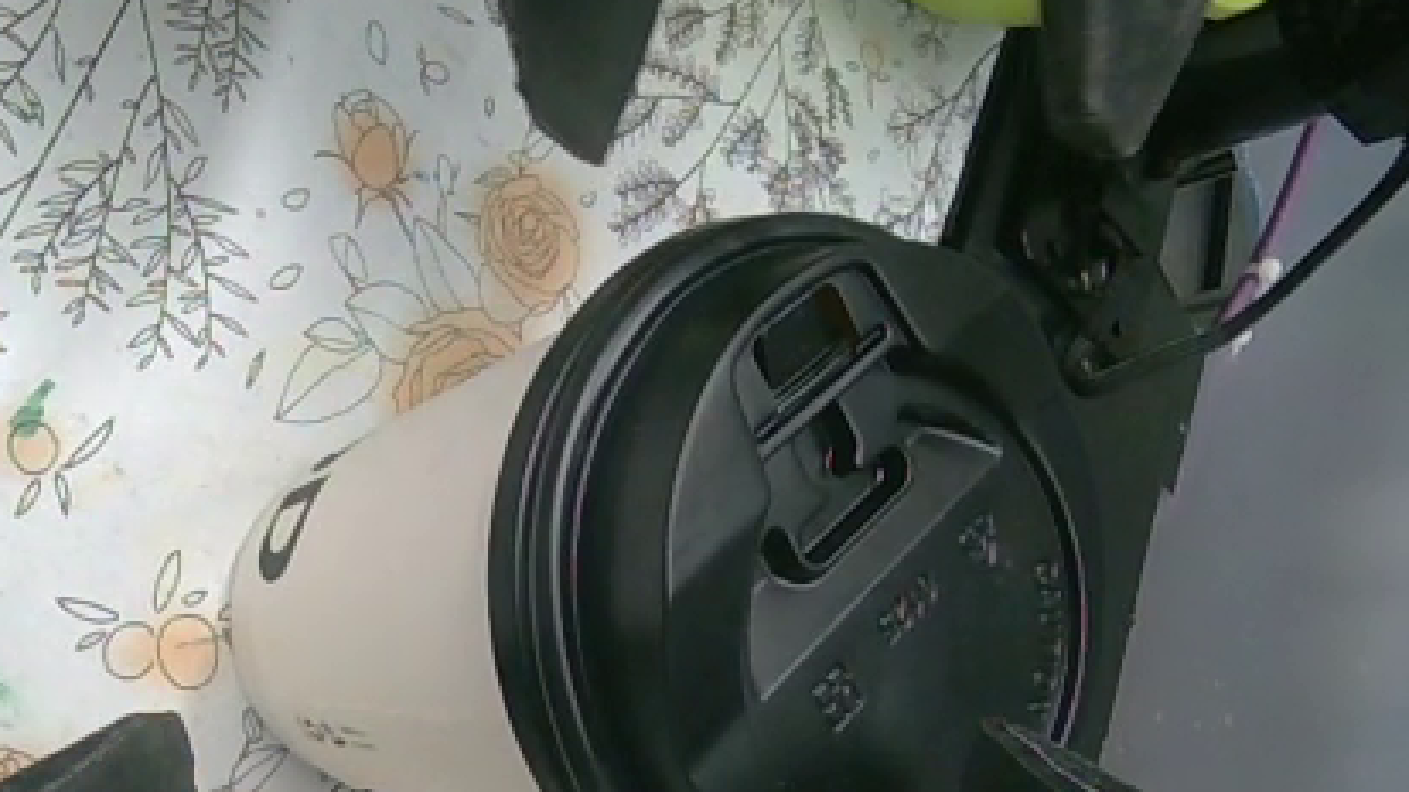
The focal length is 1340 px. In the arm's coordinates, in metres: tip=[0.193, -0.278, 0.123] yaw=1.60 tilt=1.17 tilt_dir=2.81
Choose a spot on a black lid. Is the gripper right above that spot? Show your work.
Black lid: at (789, 544)
Where the gripper would land: (578, 751)
Error right in the picture ≈ 0.014 m
Error up in the picture ≈ 0.023 m
Picture right, in the arm's axes = (cos(yaw), sin(yaw)) = (cos(1.60), sin(1.60)) = (-0.029, 1.000)
Picture up, in the arm's axes = (-sin(yaw), cos(yaw)) = (-1.000, -0.029)
Move = error right × picture right + error up × picture up = 0.014 × (-0.029, 1.000) + 0.023 × (-1.000, -0.029) = (-0.023, 0.013) m
Target = tip + move = (0.193, -0.278) + (-0.023, 0.013) = (0.170, -0.265) m
Distance to move = √((-0.023)² + 0.013²) = 0.026 m
Lined up (within 0.02 m)? 0.026 ≥ 0.02, so no
